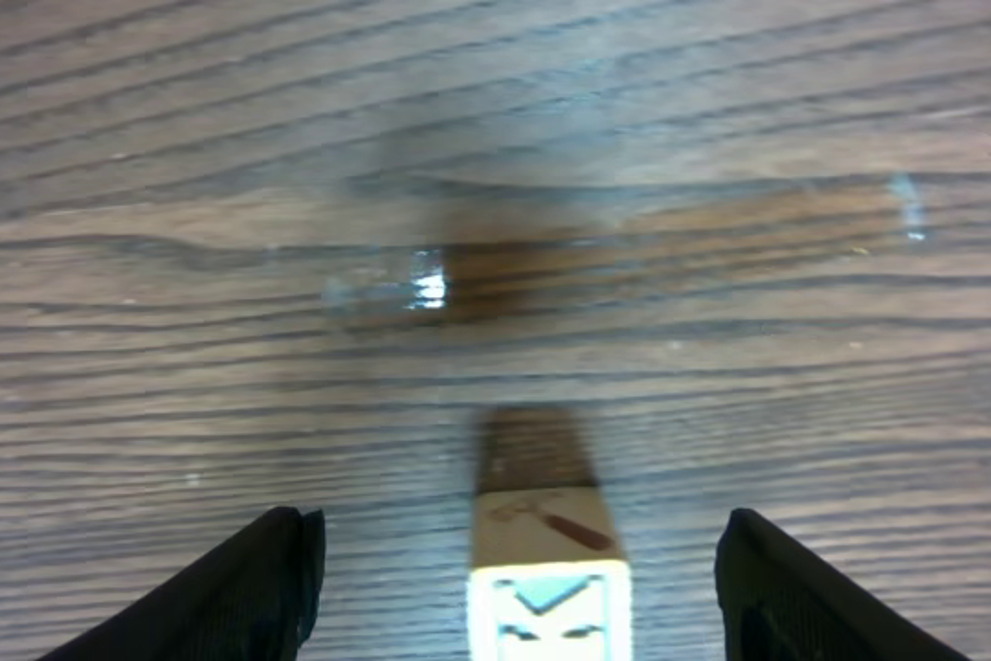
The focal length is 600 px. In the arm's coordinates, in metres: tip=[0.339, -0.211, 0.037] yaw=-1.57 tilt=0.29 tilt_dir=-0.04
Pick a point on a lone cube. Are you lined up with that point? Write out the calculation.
Lone cube: pixel (547, 535)
Where the gripper would land: (493, 446)
Gap right in the image: about 0.011 m
Gap up in the image: about -0.012 m
Image right, in the arm's axes = (cos(yaw), sin(yaw)) = (cos(-1.57), sin(-1.57)) = (0.001, -1.000)
Image up, in the arm's axes = (-sin(yaw), cos(yaw)) = (1.000, 0.001)
Move = gap right * image right + gap up * image up = 0.011 * (0.001, -1.000) + (-0.012) * (1.000, 0.001) = (-0.012, -0.011) m
New position = tip + move = (0.339, -0.211) + (-0.012, -0.011) = (0.327, -0.222) m
Length of the move = sqrt((-0.012)^2 + (-0.011)^2) = 0.016 m
Lined up (within 0.02 m)? 0.016 < 0.02, so yes
